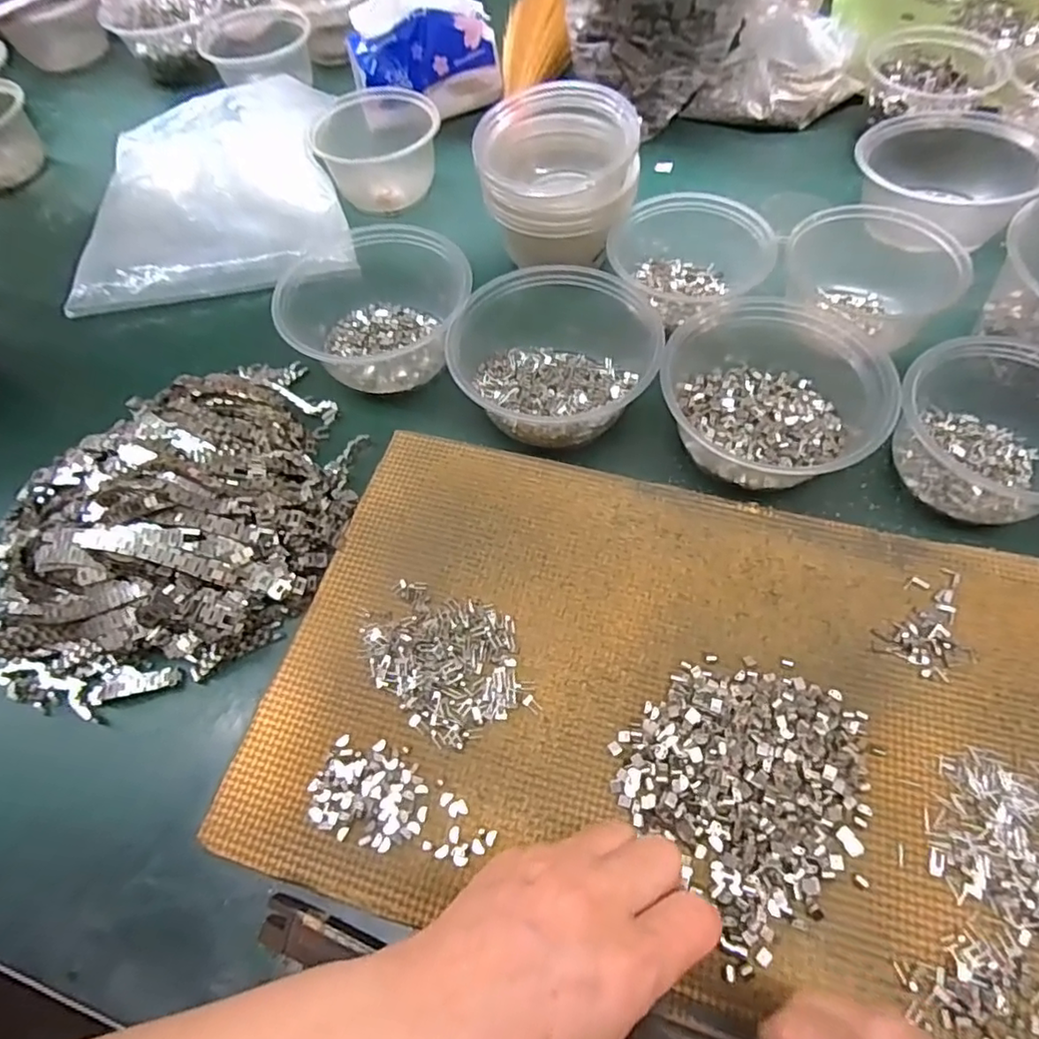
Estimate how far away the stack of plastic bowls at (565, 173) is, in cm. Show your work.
Edges: (559, 80), (559, 265)
Physical size ≈ 14.1 cm
Apparent size = 265 - 80 = 185 px
Focal length ≈ 610 px
Distance from the camera = focal length · physical size / apparent size = 610 · 14.1 / 185 = 46.5 cm
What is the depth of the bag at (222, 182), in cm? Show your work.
Edges: (92, 226), (347, 226)
Physical size ≈ 23.2 cm
Apparent size = 347 - 92 = 255 px
Distance from the camera = focal length · physical size / apparent size = 610 · 23.2 / 255 = 55.5 cm
